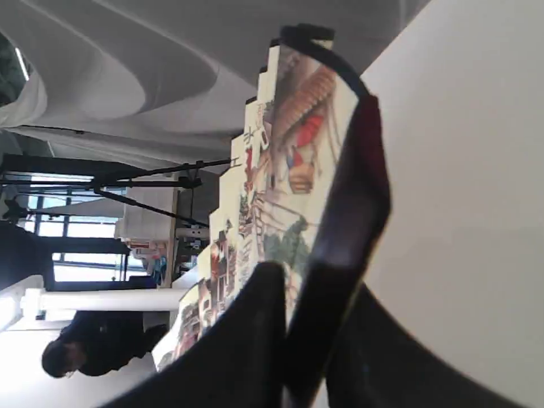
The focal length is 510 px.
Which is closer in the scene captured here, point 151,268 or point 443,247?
point 443,247

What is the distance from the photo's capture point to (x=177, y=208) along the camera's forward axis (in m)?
2.760

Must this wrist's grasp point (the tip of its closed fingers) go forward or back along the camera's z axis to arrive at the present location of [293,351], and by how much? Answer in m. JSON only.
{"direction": "back", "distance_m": 0.027}

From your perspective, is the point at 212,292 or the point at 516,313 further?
the point at 516,313

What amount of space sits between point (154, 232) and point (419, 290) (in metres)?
2.592

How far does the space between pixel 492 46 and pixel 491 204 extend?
109 millimetres

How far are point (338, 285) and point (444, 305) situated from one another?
302 mm

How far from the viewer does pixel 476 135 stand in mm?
344

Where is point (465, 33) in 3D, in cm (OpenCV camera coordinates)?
(14.3, -12.6, 36.8)

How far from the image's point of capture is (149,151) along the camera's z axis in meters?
2.667

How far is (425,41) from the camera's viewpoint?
0.420 meters

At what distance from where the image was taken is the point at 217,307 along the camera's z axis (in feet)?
0.755

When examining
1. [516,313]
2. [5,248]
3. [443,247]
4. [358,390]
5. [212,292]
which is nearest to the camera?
[358,390]

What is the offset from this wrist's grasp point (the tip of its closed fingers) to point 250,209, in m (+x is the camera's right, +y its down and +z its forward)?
(-0.016, -0.020, 0.071)

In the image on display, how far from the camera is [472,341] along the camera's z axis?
1.074 ft

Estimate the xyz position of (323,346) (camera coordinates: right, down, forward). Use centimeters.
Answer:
(0.9, 2.5, 9.2)

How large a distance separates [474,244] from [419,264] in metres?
0.068

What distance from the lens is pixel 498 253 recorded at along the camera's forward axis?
0.309 metres

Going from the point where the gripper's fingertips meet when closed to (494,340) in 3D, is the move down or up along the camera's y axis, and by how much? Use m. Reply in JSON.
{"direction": "down", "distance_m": 0.060}

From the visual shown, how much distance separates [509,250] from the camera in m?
0.301

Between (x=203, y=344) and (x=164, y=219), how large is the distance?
2821mm

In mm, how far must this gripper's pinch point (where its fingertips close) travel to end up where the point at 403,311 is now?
318

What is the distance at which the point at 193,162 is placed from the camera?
8.640ft

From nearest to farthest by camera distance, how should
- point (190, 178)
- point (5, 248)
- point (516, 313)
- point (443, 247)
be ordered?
point (516, 313) < point (443, 247) < point (190, 178) < point (5, 248)

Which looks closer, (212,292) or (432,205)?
(212,292)

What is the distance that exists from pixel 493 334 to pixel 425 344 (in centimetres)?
8.0

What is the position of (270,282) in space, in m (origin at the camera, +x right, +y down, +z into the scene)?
(0.000, 0.016, 0.104)
